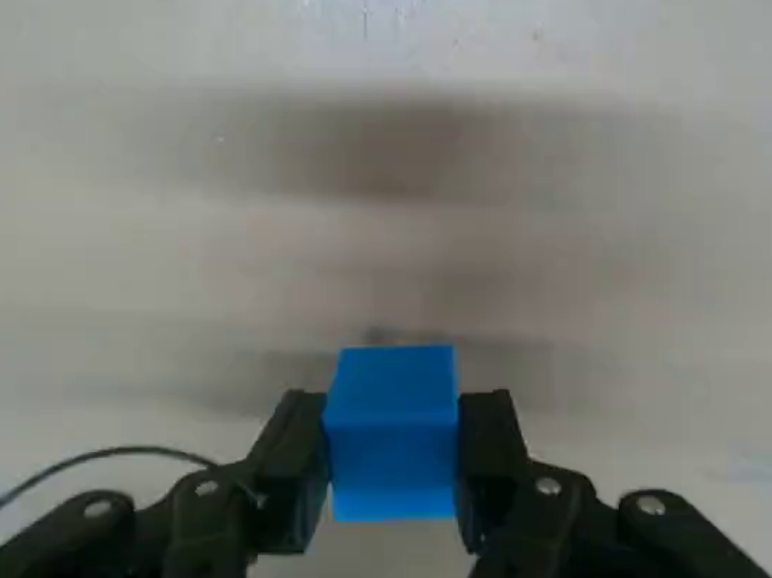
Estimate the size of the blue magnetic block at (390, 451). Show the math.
True size ≈ 4.3 cm
Opposite edges: (389, 347), (392, 520)
Size in the image = √((392 - 389)² + (520 - 347)²) = 173 px
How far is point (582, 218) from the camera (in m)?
0.177
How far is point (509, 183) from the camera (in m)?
0.174
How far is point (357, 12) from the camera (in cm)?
15.8
